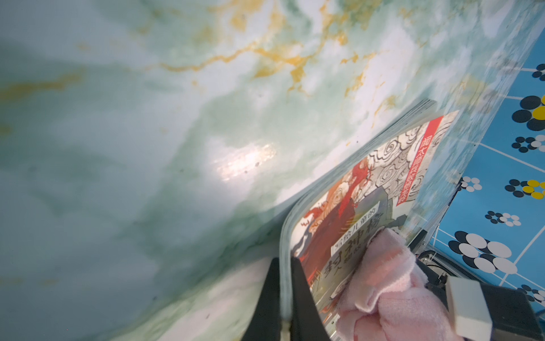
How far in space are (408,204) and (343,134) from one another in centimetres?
16.9

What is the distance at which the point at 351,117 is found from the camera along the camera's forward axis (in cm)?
9.2

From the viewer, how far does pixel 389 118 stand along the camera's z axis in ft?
0.377

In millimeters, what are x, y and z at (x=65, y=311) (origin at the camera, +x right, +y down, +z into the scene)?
(-56, 37, 50)

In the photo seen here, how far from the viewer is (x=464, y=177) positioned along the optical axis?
0.536 m

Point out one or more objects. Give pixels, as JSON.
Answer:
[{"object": "pink cloth", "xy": [392, 289]}]

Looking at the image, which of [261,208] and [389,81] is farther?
[389,81]

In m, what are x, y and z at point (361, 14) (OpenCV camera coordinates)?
(0.029, -0.049, 0.069)

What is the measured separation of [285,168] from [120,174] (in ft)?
0.168

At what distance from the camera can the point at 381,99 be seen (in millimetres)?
101

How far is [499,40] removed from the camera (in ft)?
0.677

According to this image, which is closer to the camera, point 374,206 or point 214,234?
point 214,234

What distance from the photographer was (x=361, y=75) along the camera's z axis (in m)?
0.083

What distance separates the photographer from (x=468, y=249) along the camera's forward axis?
59.2 cm

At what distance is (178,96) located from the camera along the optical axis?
0.148 feet

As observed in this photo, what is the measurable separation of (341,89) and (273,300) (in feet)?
0.260

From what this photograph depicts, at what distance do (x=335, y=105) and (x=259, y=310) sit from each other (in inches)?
3.01

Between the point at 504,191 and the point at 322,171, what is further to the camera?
the point at 504,191
